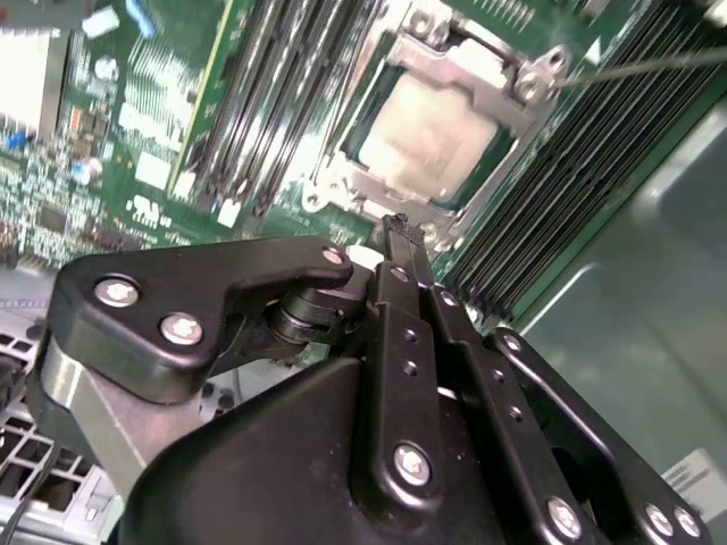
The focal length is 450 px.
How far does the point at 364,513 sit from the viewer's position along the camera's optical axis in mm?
62

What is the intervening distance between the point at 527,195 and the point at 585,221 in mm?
30

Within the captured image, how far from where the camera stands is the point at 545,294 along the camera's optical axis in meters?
0.22

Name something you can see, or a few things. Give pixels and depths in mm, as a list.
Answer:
- thin metal rod (635, 68): 164 mm
- green motherboard (69, 193): 199 mm
- cpu cover (482, 59): 158 mm

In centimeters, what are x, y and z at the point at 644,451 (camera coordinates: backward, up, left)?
(-14.2, -5.8, -9.0)

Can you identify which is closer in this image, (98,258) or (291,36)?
(98,258)

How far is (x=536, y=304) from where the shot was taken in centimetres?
21.9

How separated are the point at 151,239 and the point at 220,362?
13.8cm

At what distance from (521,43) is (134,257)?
15.1cm

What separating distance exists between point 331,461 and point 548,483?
3.6 cm

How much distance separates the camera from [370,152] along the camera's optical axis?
17.7cm

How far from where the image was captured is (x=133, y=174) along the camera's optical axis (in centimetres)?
19.3

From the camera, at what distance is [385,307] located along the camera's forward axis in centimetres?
10.3

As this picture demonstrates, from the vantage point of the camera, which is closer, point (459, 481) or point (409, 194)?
point (459, 481)

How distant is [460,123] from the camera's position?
17.0 cm

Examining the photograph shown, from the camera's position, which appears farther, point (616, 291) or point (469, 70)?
point (616, 291)

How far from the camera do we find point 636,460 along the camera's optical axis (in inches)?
3.80

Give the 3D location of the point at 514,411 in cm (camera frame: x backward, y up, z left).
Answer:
(-8.9, -2.8, -3.0)
